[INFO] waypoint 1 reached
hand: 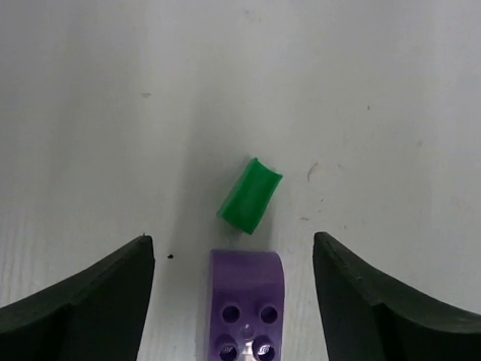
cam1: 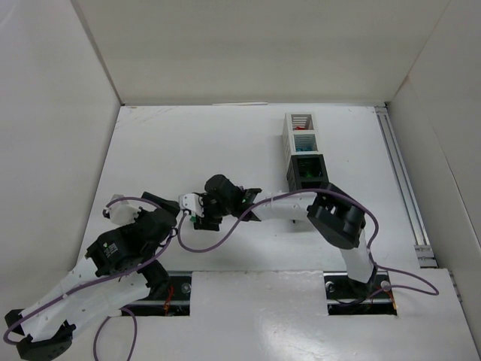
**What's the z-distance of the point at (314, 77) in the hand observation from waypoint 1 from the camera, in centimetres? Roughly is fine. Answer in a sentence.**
Along the camera's viewing axis, the point at (314, 77) in the hand observation from waypoint 1 is 20 centimetres out.

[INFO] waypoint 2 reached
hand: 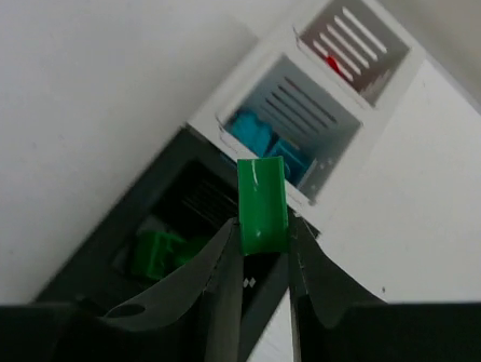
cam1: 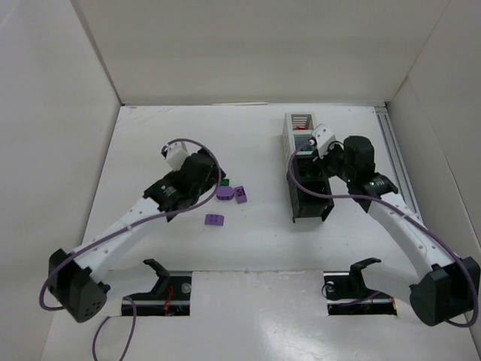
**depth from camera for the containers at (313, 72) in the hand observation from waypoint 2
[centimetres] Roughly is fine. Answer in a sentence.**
The containers at (313, 72) in the hand observation from waypoint 2 lies at roughly 29 centimetres from the camera.

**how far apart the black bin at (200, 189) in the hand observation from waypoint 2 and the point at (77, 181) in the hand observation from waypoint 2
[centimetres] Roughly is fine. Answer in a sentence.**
From the black bin at (200, 189) in the hand observation from waypoint 2 to the point at (77, 181) in the hand observation from waypoint 2 it is 12 centimetres.

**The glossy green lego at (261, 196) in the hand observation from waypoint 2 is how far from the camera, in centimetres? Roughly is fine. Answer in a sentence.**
The photo places the glossy green lego at (261, 196) in the hand observation from waypoint 2 at a depth of 14 centimetres.

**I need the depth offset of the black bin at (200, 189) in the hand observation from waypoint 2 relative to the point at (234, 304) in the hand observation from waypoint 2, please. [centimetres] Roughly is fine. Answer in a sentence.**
The distance from the camera to the black bin at (200, 189) in the hand observation from waypoint 2 minus the distance to the point at (234, 304) in the hand observation from waypoint 2 comes out to 18 centimetres.

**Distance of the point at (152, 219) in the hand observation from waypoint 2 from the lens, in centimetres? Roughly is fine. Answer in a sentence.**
From the lens, the point at (152, 219) in the hand observation from waypoint 2 is about 34 centimetres away.

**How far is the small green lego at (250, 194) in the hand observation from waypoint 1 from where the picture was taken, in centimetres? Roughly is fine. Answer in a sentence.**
In camera coordinates, the small green lego at (250, 194) in the hand observation from waypoint 1 has a depth of 18 centimetres.

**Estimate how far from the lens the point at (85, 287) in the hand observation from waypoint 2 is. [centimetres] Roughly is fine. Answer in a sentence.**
The depth of the point at (85, 287) in the hand observation from waypoint 2 is 21 centimetres.

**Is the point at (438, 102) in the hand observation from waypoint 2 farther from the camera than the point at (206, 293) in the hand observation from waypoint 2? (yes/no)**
yes

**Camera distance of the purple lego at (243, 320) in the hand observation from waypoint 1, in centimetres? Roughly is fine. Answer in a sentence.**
Relative to the camera, the purple lego at (243, 320) in the hand observation from waypoint 1 sits at a depth of 16 centimetres.

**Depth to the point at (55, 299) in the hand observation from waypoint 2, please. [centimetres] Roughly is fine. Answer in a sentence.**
The camera sees the point at (55, 299) in the hand observation from waypoint 2 at a depth of 21 centimetres.

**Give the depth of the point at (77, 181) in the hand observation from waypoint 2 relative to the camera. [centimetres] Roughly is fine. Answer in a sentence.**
The distance from the camera to the point at (77, 181) in the hand observation from waypoint 2 comes out to 35 centimetres.

